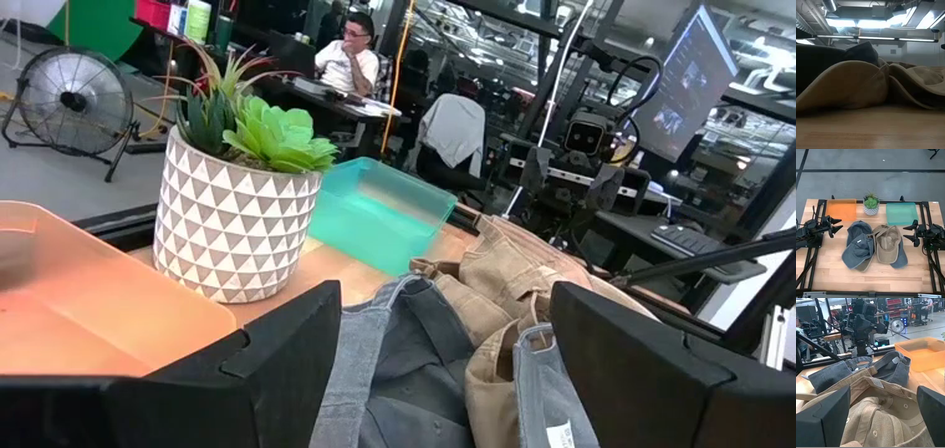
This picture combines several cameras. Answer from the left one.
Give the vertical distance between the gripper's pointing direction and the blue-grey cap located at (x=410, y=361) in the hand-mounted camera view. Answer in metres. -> 0.156 meters down.
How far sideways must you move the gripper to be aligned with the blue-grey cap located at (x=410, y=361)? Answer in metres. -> 0.003 meters left.
